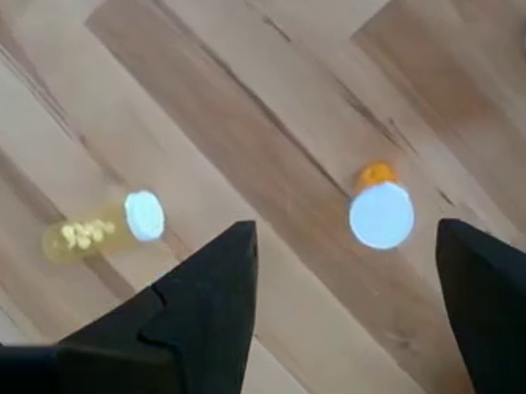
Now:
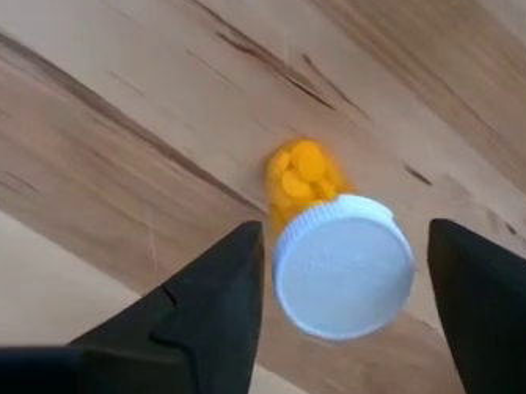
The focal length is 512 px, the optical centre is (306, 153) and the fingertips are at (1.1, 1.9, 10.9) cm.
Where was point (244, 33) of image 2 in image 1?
[362, 102]
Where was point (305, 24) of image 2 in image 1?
[394, 102]
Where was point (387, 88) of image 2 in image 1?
[434, 144]
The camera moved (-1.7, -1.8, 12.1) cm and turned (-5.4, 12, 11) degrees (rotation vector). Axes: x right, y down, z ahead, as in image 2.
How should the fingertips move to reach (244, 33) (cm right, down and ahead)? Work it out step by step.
Match in image 1: (362, 102)
Lens distortion: small
With the camera's turn undone = (362, 102) rotated by (5.4, -12, -11) degrees = (239, 53)
Shift in y = 53 − 33 = 20 px
Pixels from centre = 53 − 153 = -100 px
Depth = (focal length × move down − pixels from centre × move ahead) ÷ shift = (512 × (-1.8) − (-100) × 12.1) ÷ 20 = (-921.6 − (-1210)) ÷ 20 = 288.4 ÷ 20 = 14.4 cm
Right of the camera = (x − centre x) × depth ÷ focal length = (244 − 306) × 14.4 ÷ 512 = -1.7 cm
Down from the camera = (y − centre y) × depth ÷ focal length = (33 − 153) × 14.4 ÷ 512 = -3.4 cm
From the fingertips = (right, down, depth) − fingertips = (-1.7, -3.4, 14.4) − (1.1, 1.9, 10.9) = (-2.8, -5.3, 3.5) cm
Would the fingertips close on that exact spot? no
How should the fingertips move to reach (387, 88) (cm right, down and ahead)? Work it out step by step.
Match in image 1: (434, 144)
Lens distortion: small
With the camera's turn undone = (434, 144) rotated by (5.4, -12, -11) degrees = (317, 83)
Shift in x = 317 − 387 = -70 px
Pixels from centre = 317 − 306 = 11 px
Depth = (focal length × move right − pixels from centre × move ahead) ÷ shift = (512 × (-1.7) − 11 × 12.1) ÷ (-70) = (-870.4 − 133.1) ÷ (-70) = -1003.5 ÷ (-70) = 14.3 cm
Right of the camera = (x − centre x) × depth ÷ focal length = (387 − 306) × 14.3 ÷ 512 = 2.3 cm
Down from the camera = (y − centre y) × depth ÷ focal length = (88 − 153) × 14.3 ÷ 512 = -1.8 cm
From the fingertips = (right, down, depth) − fingertips = (2.3, -1.8, 14.3) − (1.1, 1.9, 10.9) = (1.2, -3.7, 3.4) cm
Would the fingertips close on that exact spot? no
